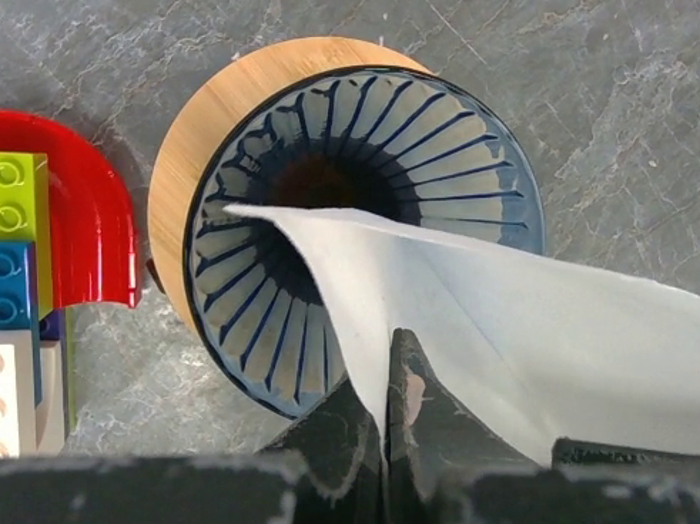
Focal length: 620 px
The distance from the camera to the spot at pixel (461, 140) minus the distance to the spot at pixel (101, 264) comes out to -10.7 cm.
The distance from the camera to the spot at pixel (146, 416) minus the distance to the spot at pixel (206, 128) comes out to 10.9 cm.
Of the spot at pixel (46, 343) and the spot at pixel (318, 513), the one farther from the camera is the spot at pixel (46, 343).
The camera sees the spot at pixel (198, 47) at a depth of 28.1 cm.
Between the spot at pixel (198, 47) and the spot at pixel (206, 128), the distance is 10.3 cm.
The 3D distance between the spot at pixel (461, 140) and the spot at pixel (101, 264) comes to 17.5 cm.
